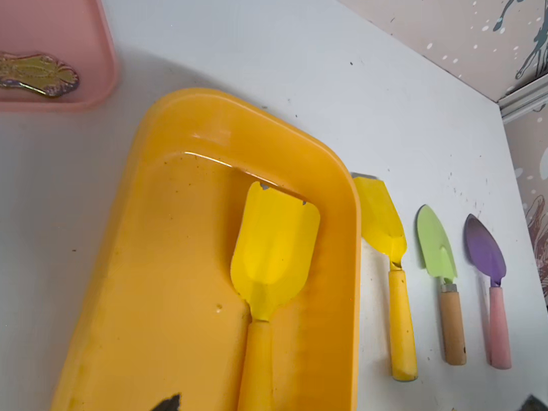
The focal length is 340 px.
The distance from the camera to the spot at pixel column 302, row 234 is 11.5 in.
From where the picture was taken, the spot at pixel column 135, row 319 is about 9.3 in away.
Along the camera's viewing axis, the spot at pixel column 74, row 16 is 10.9 in out.
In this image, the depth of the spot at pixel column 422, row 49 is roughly 22.8 in.
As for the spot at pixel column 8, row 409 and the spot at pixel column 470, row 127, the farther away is the spot at pixel column 470, row 127.
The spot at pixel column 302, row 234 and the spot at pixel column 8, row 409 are 7.6 in apart.
